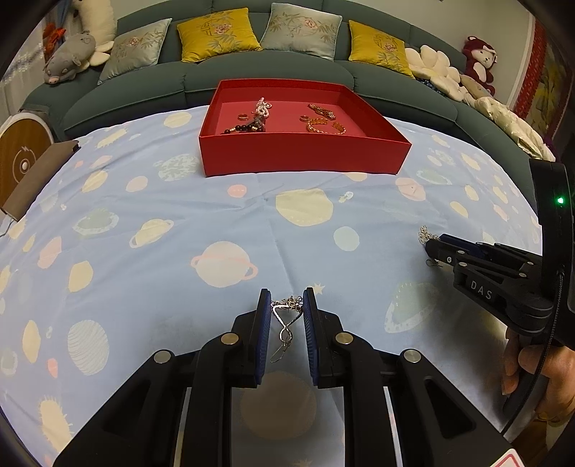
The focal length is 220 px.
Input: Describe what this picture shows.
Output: A black gripper holds a small piece of silvery jewelry over a table with a patterned light blue cloth, with a red open box of jewelry, a second gripper on the right and a green sofa with cushions and plush toys behind.
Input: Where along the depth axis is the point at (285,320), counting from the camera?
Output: 0.144 meters
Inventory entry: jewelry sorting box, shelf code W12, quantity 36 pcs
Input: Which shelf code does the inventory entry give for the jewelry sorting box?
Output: The shelf code is W12.
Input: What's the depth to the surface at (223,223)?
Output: 0.187 meters
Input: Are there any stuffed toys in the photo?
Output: Yes, there are.
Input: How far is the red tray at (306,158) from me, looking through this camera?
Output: 0.224 meters
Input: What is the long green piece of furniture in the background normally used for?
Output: Sitting on
